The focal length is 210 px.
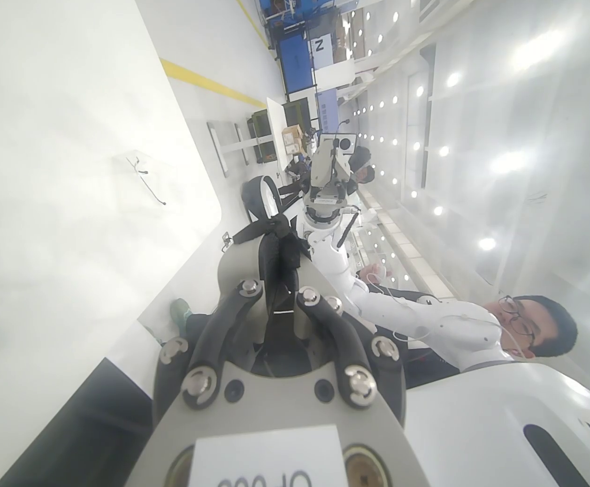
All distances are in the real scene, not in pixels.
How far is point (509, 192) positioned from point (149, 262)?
521.7 centimetres

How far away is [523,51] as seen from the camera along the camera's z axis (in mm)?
3296

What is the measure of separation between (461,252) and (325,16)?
237.33 inches

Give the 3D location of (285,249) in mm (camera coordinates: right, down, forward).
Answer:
(-6, 4, 124)

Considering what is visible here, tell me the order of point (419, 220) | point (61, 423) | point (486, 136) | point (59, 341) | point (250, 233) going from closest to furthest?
point (250, 233)
point (59, 341)
point (61, 423)
point (486, 136)
point (419, 220)

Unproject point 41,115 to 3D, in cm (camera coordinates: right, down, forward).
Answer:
(-30.3, -15.2, 23.1)

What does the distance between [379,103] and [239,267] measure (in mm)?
7953

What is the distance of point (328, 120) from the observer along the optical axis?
237.36 inches

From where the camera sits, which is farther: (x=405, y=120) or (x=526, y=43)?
(x=405, y=120)

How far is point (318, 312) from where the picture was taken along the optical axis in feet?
0.283

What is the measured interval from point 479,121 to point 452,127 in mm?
556

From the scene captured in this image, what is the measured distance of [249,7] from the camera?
3.751 meters

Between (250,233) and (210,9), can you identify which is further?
(210,9)

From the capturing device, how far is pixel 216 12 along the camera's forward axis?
2404 millimetres

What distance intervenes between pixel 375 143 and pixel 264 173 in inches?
200.23

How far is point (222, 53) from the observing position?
240.7 cm

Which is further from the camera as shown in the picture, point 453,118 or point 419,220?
point 419,220

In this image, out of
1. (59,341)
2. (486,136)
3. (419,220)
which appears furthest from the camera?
(419,220)

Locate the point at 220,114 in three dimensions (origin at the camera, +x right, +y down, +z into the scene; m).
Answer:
(-0.807, -1.381, 2.188)

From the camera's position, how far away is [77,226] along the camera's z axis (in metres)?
0.255

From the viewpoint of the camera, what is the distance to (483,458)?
0.267m

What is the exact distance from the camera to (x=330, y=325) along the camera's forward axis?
3.17 inches

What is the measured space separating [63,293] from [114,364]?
476mm
